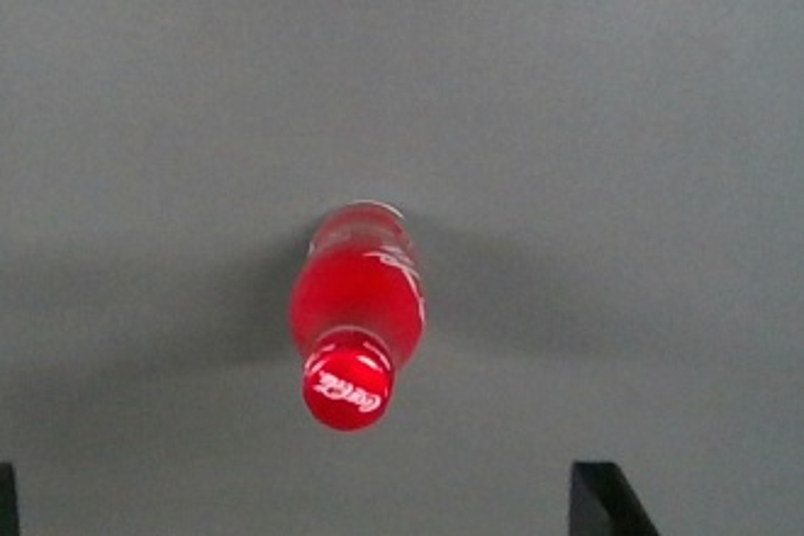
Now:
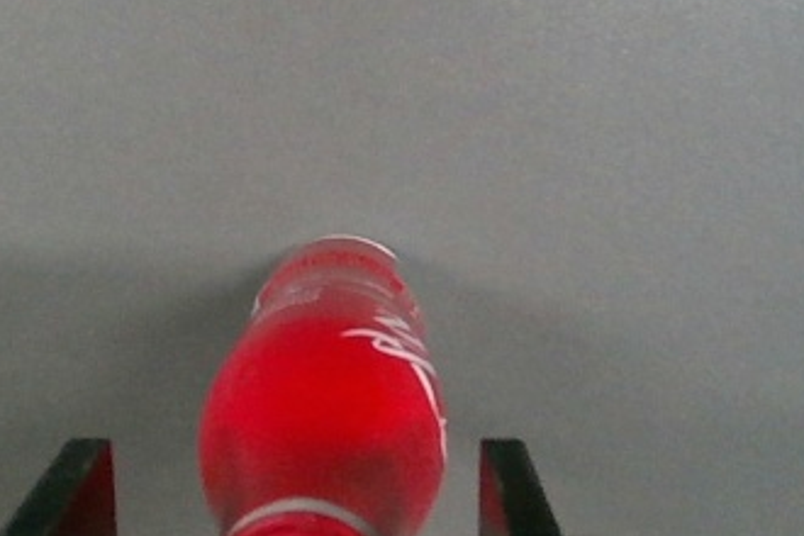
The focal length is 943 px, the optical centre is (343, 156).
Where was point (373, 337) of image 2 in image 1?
[380, 256]
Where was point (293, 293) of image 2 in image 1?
[334, 237]
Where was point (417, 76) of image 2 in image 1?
[405, 94]
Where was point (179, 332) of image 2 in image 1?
[259, 269]
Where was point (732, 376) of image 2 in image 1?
[623, 279]
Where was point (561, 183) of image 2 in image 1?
[503, 159]
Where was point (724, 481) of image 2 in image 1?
[623, 348]
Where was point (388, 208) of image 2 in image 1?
[391, 181]
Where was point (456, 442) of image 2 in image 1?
[444, 331]
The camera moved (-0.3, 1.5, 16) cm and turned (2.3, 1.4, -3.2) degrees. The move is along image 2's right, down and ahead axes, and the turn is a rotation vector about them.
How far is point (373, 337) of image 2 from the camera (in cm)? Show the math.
Match in image 1: (380, 256)
Lens distortion: small
With the camera's turn undone = (380, 256) rotated by (-2.3, -1.4, 3.2) degrees = (350, 296)
Parallax in y = 296 - 337 = -41 px
Pixels from centre = 296 - 156 = 140 px
Depth = (focal length * move down - pixels from centre * move ahead) / parallax = (943 * 1.5 - 140 * 16) / (-41) = (1414.5 - 2240) / (-41) = -825.5 / (-41) = 20.1 cm
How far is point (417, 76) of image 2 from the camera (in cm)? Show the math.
Match in image 1: (405, 94)
Lens distortion: small
With the camera's turn undone = (405, 94) rotated by (-2.3, -1.4, 3.2) degrees = (384, 135)
Parallax in y = 135 - 76 = 59 px
Pixels from centre = 135 - 156 = -21 px
Depth = (focal length * move down - pixels from centre * move ahead) / parallax = (943 * 1.5 - (-21) * 16) / 59 = (1414.5 - (-336)) / 59 = 1750.5 / 59 = 29.7 cm
